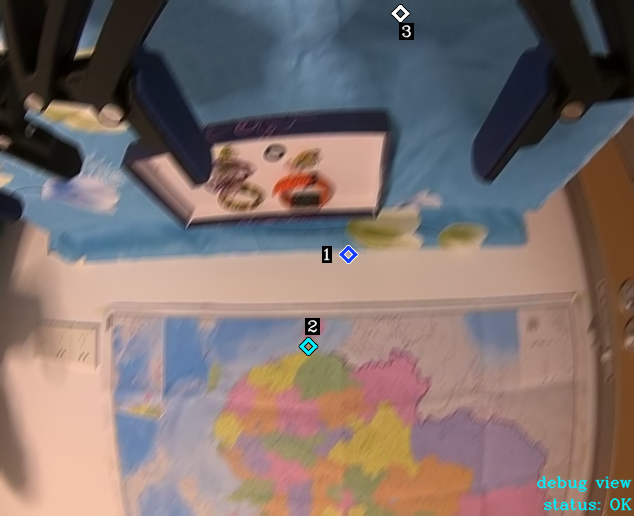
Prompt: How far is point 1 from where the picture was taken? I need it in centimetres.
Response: 54.0 cm

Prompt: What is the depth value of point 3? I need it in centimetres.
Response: 18.1 cm

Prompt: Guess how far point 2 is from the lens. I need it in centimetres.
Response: 50.0 cm

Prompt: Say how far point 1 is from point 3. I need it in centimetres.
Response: 39.9 cm

